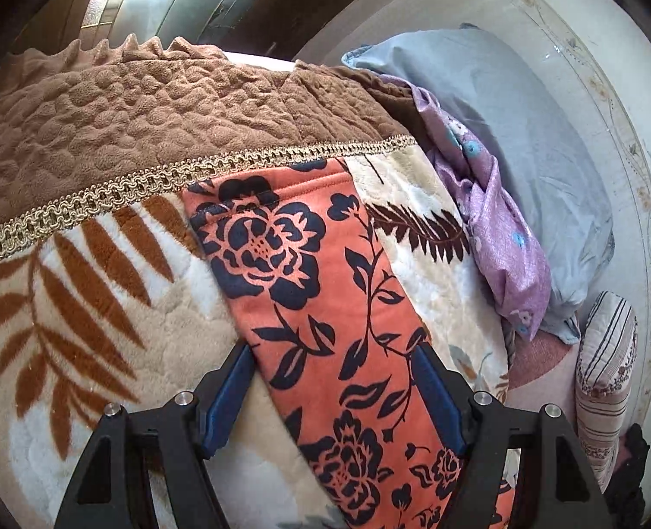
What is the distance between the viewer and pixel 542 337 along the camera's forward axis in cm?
35.0

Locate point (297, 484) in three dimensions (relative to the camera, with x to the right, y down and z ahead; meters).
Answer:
(-0.014, 0.105, 0.094)

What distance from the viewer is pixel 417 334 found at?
0.18 metres

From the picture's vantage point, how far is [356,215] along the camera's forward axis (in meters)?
0.18

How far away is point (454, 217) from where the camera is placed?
28.1 centimetres

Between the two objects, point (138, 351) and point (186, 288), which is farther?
point (186, 288)

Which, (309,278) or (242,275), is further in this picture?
(309,278)

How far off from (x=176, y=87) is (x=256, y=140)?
0.07 meters

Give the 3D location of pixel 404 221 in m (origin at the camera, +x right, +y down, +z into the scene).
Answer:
(0.074, -0.040, 0.239)

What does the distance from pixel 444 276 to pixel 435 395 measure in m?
0.20

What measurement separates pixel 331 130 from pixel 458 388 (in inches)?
8.28

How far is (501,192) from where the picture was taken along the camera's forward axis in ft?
0.92

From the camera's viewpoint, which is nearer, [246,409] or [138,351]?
[138,351]

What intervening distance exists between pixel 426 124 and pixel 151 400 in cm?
35.2

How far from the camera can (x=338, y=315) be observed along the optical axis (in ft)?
0.47

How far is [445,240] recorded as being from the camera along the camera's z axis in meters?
0.28

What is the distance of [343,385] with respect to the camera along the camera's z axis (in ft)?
0.42

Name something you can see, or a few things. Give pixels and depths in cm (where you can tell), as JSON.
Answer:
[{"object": "purple floral cloth", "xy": [496, 221], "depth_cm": 25.6}, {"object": "grey-blue pillow", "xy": [526, 143], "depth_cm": 29.2}, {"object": "leaf-patterned blanket", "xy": [95, 316]}]
